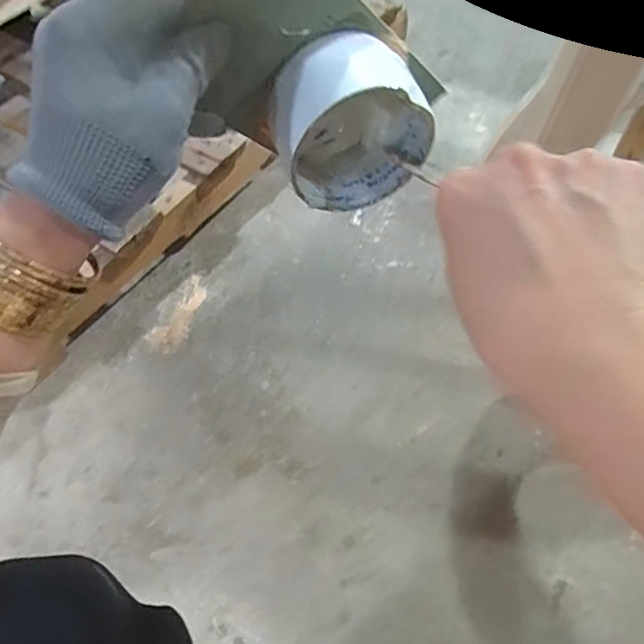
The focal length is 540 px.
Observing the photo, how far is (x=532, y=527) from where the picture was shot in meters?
0.608

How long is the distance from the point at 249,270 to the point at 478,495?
0.472m

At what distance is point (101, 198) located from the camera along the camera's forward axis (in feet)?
0.723

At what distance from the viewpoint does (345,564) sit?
0.604m

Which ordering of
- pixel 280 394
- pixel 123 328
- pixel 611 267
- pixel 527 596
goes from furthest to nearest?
pixel 123 328
pixel 280 394
pixel 527 596
pixel 611 267

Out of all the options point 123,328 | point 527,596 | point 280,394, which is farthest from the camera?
point 123,328

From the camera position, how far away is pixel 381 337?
0.761 meters

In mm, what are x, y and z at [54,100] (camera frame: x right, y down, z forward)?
(-106, -88, 213)

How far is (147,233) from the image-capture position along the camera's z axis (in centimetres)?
78.8

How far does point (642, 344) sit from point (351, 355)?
60.2 centimetres

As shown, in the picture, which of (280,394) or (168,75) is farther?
(280,394)

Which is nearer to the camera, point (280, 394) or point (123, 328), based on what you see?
point (280, 394)

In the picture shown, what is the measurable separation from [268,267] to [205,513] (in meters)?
0.387

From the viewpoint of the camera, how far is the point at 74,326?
76.5cm

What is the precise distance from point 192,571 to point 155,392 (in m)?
0.243

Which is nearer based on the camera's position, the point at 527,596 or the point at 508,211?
the point at 508,211

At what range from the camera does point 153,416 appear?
722mm

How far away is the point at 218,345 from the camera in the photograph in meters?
0.775

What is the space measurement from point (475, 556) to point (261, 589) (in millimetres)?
240

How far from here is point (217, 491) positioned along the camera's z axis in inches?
25.82

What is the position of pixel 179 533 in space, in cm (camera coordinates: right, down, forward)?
(-16.8, 24.9, 63.2)

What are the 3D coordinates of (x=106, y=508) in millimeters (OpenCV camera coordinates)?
(-262, 227, 656)

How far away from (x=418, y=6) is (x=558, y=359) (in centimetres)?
140.7
